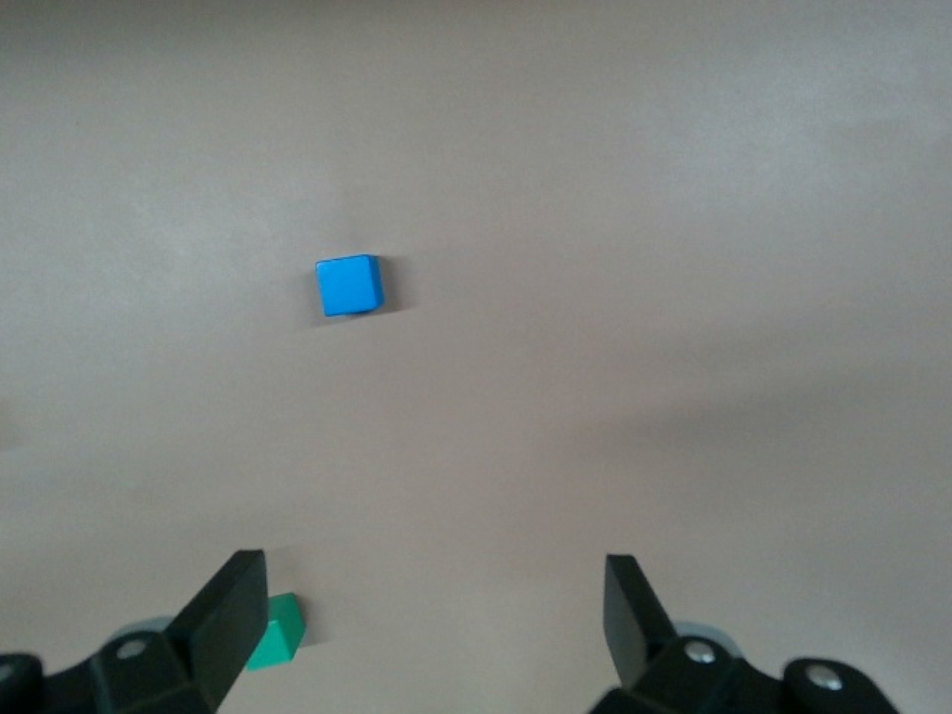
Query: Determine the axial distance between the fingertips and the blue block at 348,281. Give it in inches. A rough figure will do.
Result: 14in
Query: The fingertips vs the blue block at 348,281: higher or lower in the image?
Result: lower
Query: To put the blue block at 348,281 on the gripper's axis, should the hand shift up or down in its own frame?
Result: up
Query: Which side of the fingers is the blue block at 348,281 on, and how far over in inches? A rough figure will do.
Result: 4in to the left
